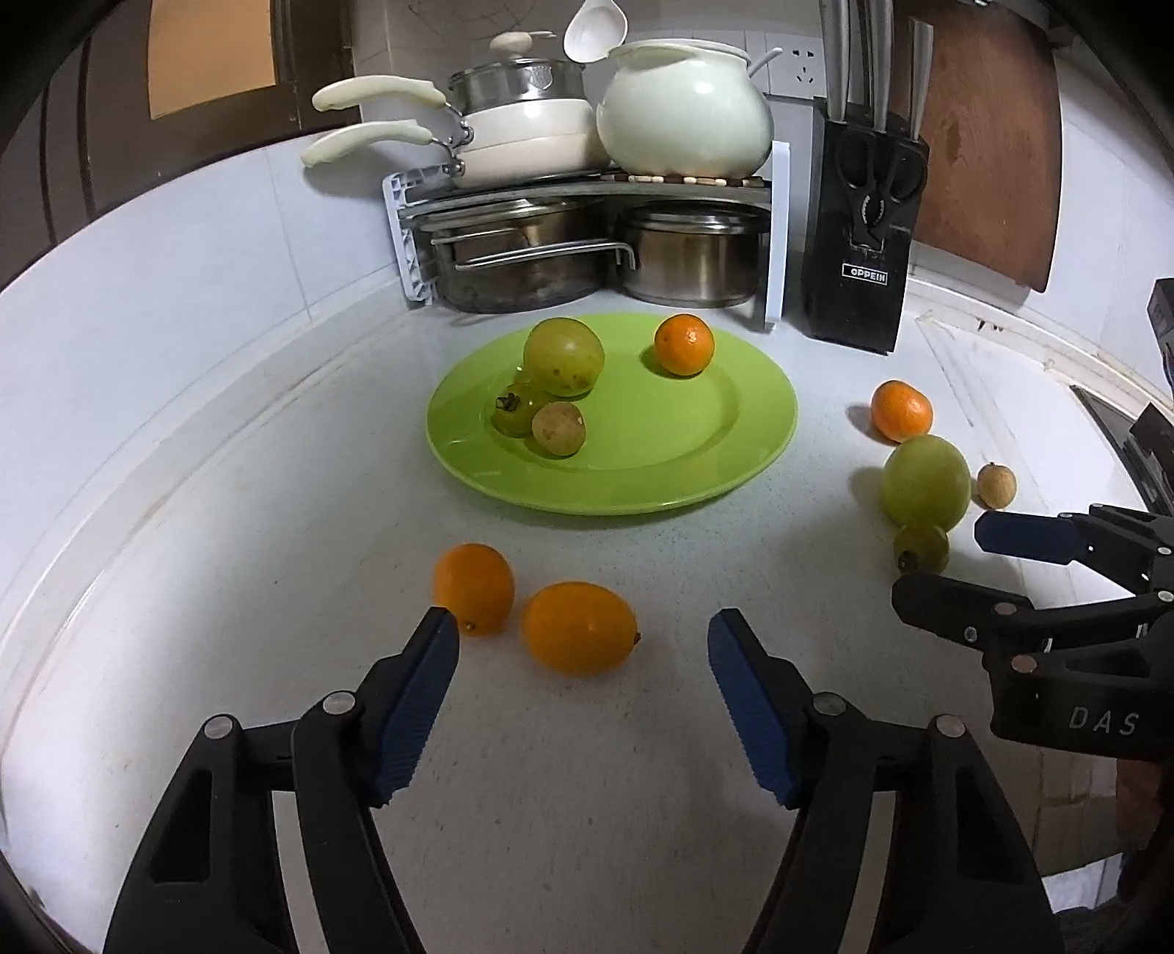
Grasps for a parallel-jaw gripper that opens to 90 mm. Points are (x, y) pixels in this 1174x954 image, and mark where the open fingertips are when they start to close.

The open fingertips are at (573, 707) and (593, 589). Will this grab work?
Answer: Yes

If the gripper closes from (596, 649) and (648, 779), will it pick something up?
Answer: No

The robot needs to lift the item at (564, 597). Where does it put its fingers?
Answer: [[497, 644], [674, 653]]

